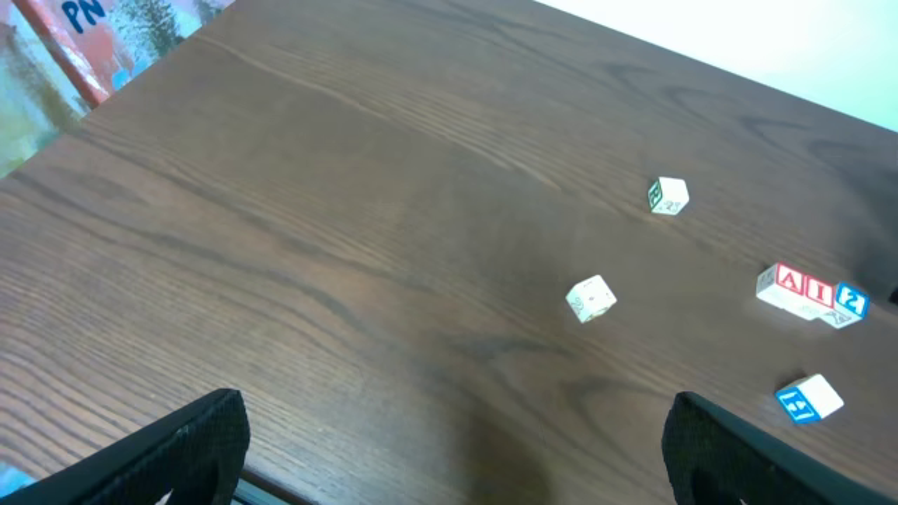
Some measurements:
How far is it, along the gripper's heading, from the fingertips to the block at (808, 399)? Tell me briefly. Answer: About 0.229 metres along the axis.
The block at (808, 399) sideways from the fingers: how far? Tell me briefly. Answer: Probably 0.313 metres to the right.
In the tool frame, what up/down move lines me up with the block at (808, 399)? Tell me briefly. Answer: The gripper should go 0.218 metres down.
